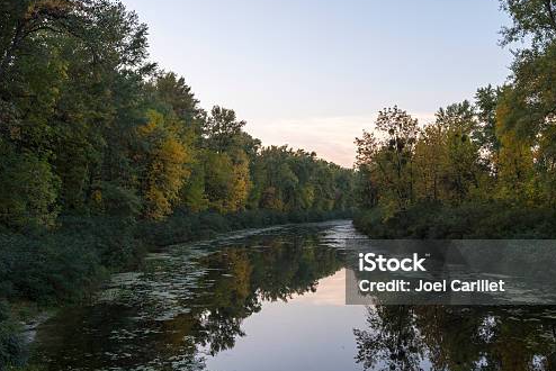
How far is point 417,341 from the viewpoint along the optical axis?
53.0 feet

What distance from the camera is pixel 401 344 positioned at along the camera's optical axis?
52.3ft

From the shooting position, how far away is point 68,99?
92.4ft

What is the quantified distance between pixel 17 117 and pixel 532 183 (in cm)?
2912

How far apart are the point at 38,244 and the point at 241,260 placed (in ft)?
59.4

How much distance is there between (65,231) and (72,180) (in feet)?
23.9

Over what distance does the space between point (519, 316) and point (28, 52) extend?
22.9 metres

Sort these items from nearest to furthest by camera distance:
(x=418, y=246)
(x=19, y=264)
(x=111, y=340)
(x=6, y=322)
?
(x=6, y=322) → (x=111, y=340) → (x=19, y=264) → (x=418, y=246)

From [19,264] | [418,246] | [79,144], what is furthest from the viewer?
[418,246]

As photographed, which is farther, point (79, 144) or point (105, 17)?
point (79, 144)

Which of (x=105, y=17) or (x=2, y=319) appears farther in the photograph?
(x=105, y=17)

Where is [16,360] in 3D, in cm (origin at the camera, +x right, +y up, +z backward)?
(-587, -393, -1160)

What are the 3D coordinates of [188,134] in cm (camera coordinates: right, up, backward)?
(-1071, 612, -6221)

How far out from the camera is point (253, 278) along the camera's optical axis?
97.3ft

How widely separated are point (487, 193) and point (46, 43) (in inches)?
1342

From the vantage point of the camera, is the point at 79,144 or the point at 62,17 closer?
the point at 62,17

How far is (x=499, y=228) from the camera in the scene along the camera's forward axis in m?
30.8

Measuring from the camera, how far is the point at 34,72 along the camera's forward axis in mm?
24873

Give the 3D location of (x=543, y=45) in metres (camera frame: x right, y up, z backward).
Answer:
(14.78, 7.81, -28.85)

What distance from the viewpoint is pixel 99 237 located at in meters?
31.5

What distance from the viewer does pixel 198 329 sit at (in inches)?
678

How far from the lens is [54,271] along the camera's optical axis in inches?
801

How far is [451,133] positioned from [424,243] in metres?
15.3
